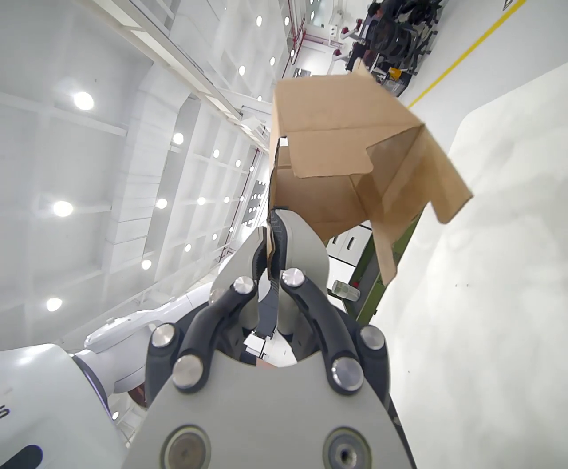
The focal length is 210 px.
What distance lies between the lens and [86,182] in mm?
3208

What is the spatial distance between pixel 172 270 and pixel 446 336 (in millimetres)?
6007

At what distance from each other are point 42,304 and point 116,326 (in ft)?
14.402

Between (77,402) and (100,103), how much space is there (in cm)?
400.3

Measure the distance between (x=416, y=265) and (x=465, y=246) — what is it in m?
0.135

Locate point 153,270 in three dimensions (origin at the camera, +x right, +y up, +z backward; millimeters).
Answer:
(-2808, -1046, -4937)

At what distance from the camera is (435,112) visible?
2088mm

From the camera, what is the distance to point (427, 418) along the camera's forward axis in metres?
0.279

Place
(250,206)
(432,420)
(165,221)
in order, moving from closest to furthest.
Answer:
(432,420) → (165,221) → (250,206)

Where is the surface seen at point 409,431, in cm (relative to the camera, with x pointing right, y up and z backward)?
(21.5, -32.3, -30.0)

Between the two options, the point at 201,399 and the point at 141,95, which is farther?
the point at 141,95

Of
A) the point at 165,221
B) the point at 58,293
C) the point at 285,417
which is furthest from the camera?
the point at 165,221

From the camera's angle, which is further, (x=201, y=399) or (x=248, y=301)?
(x=248, y=301)

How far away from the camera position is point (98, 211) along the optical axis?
349.8 cm

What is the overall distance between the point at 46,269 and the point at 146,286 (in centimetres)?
200.0

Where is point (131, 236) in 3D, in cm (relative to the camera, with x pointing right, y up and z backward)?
(-275.3, -20.5, -406.2)

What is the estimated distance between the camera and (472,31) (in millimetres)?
1703

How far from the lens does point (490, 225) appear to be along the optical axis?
29.3 cm

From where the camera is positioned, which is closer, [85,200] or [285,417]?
[285,417]

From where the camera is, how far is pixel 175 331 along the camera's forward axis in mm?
72

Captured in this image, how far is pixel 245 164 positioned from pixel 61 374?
7034 mm

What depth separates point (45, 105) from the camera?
93.48 inches

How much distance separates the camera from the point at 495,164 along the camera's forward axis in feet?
1.030
